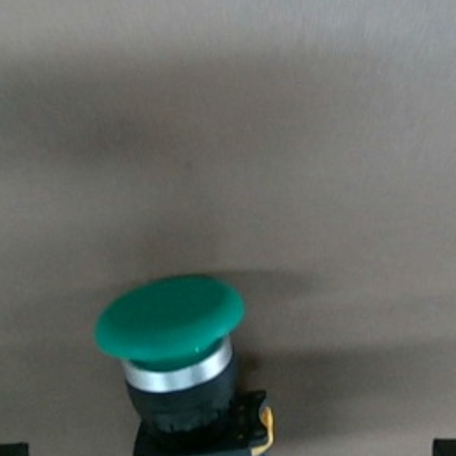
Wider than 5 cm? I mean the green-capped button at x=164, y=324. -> No
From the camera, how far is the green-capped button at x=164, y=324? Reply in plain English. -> Its depth is about 17.1 cm.
